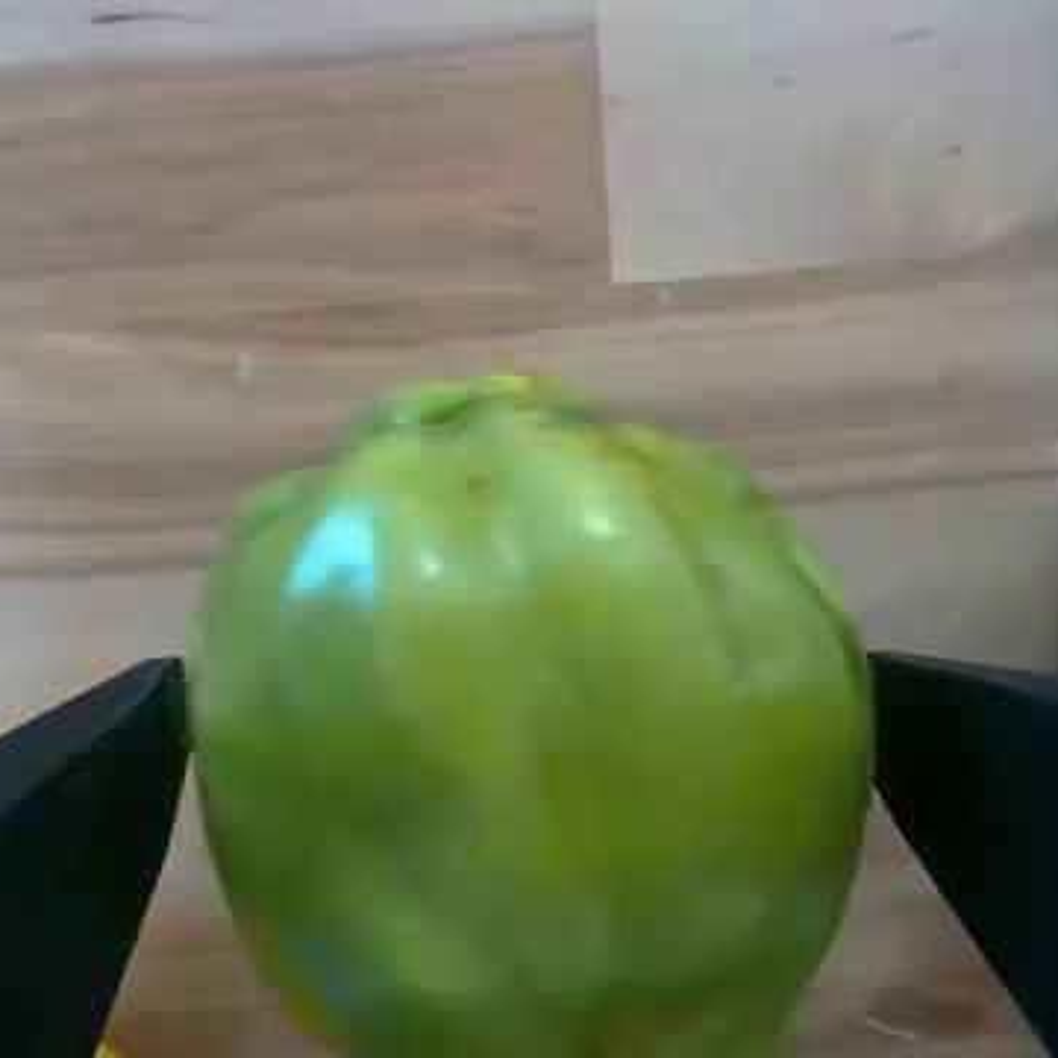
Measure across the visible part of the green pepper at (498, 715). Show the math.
Real span ~ 6.7 cm
Edges: (189, 715), (874, 715)
Span in the image = 874 - 189 = 685 px
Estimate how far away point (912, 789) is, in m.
0.10
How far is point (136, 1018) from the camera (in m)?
0.14
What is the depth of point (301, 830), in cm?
8.6
